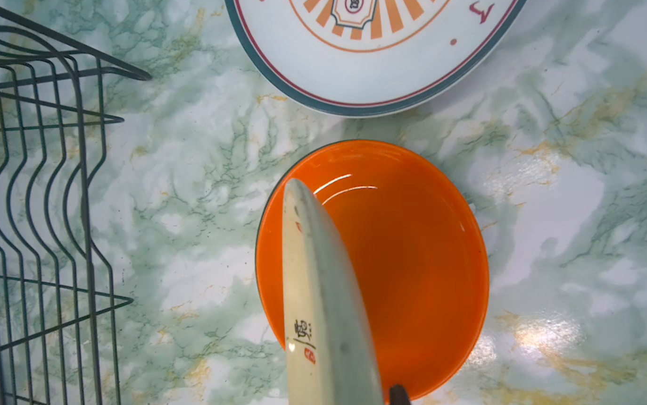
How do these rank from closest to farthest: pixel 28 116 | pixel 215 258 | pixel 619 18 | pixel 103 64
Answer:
pixel 619 18
pixel 215 258
pixel 103 64
pixel 28 116

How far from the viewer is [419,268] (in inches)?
7.24

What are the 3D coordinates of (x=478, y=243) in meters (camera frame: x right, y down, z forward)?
(0.081, 0.020, 0.154)

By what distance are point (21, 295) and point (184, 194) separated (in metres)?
0.250

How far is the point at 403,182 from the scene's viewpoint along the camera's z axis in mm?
180

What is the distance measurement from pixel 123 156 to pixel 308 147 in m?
0.182

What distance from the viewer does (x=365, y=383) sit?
0.068 meters

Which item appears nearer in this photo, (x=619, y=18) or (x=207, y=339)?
(x=619, y=18)

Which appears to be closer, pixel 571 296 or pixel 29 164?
pixel 571 296

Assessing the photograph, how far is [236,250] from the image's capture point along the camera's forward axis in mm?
265

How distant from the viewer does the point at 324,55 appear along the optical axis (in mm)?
192

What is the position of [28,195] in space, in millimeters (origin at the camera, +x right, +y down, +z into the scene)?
(-293, -5, 369)

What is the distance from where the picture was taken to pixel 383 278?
0.195 metres

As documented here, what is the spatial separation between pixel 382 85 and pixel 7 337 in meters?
0.482

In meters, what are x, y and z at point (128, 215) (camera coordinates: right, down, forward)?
(-0.172, 0.013, 0.313)

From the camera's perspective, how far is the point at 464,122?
0.617 ft

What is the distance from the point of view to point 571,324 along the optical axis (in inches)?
6.48

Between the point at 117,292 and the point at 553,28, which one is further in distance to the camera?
the point at 117,292

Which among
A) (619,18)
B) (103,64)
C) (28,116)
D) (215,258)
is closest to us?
(619,18)

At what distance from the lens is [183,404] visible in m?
0.298

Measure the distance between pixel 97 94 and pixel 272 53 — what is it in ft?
0.685

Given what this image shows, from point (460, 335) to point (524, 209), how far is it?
8.0 cm
